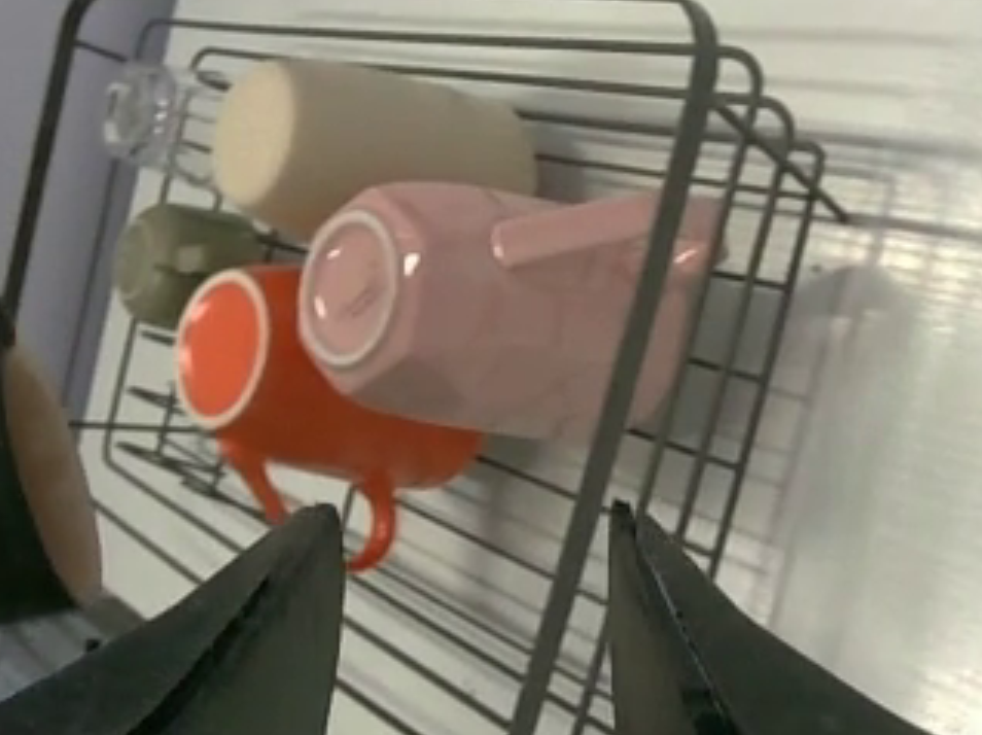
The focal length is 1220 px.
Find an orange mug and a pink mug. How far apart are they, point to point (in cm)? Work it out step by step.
Orange mug: at (251, 387), depth ~ 41.2 cm
Pink mug: at (464, 304), depth ~ 35.2 cm
Gap in the image plane ~ 7.8 cm
Depth gap = 41.2 - 35.2 = 6.0 cm
Straight-line distance = sqrt(gap in the image plane**2 + depth gap**2) = sqrt(7.8**2 + 6.0**2) = 9.8 cm
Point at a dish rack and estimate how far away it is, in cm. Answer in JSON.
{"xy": [470, 718], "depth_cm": 49.8}
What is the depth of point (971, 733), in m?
0.35
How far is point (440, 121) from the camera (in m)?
0.45
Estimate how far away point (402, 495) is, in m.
0.54
